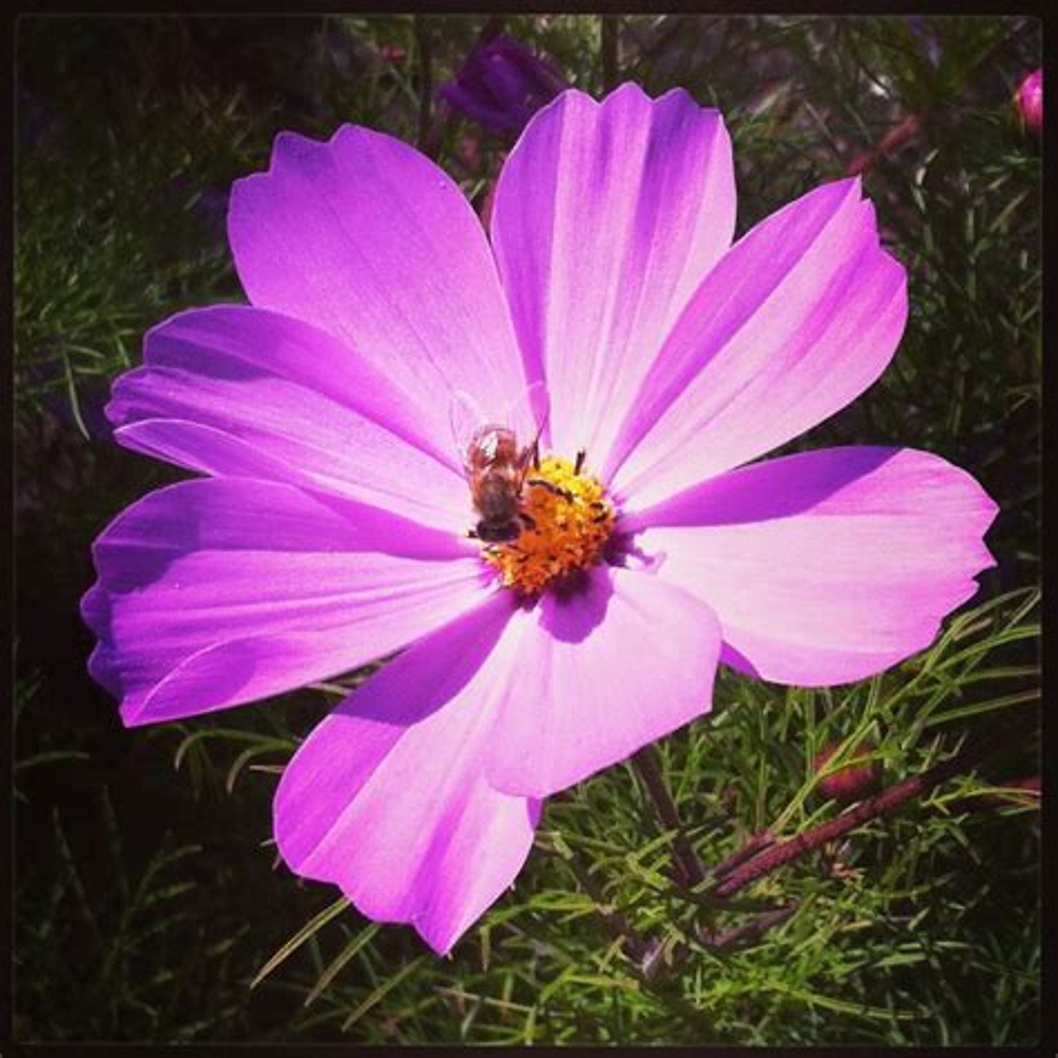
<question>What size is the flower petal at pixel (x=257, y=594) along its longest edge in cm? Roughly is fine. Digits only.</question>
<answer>4</answer>
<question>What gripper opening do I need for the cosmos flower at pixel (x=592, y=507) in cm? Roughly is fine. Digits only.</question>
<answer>8</answer>
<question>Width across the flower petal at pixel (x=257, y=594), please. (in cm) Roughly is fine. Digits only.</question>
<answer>2</answer>
